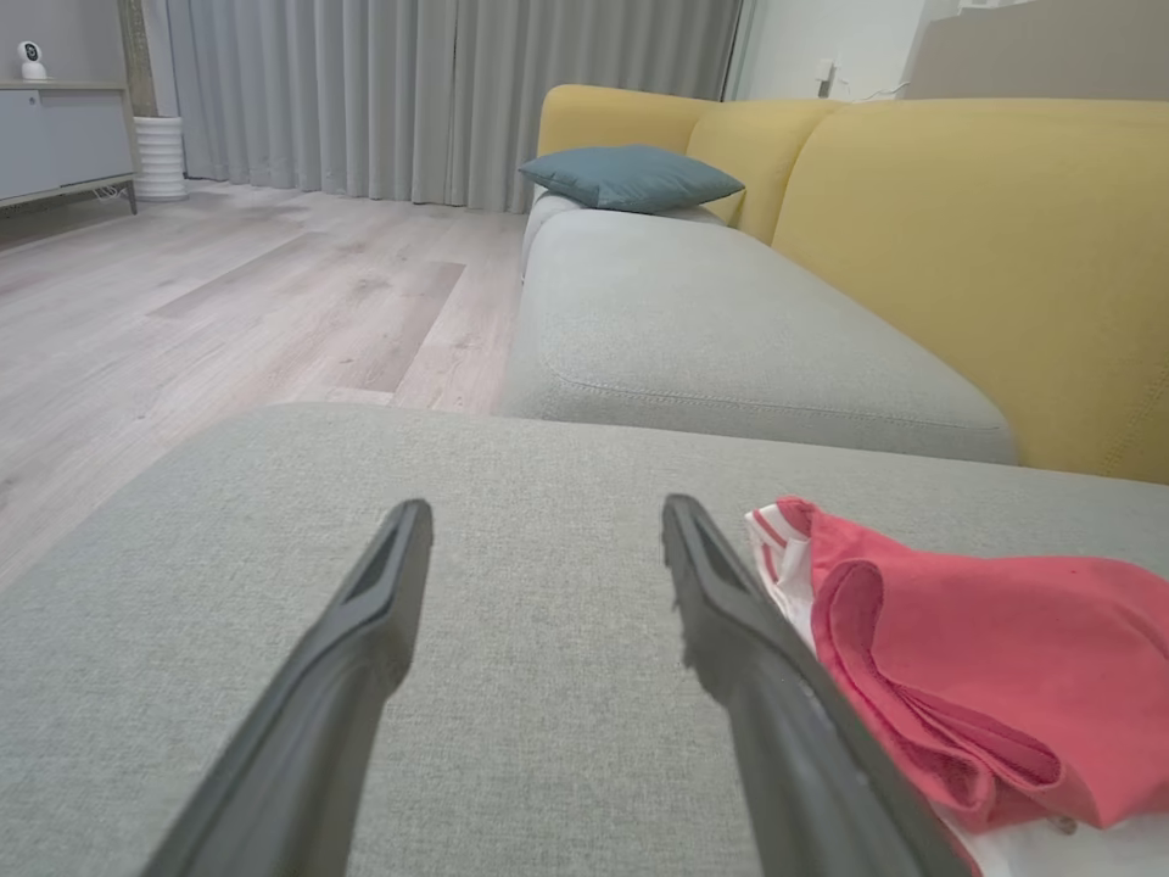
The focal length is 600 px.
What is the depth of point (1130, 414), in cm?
57.7
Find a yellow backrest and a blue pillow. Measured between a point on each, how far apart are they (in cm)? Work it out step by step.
Yellow backrest: pixel (1075, 239), depth ≈ 64.1 cm
Blue pillow: pixel (616, 178), depth ≈ 156.7 cm
Gap across the image ≈ 64.5 cm
Depth gap = 156.7 - 64.1 = 92.6 cm
Total distance = √(gap across the image² + depth gap²) = √(64.5² + 92.6²) = 112.8 cm
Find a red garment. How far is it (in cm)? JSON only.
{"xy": [1033, 710], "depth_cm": 21.0}
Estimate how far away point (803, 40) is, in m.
2.207
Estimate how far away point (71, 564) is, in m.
0.287
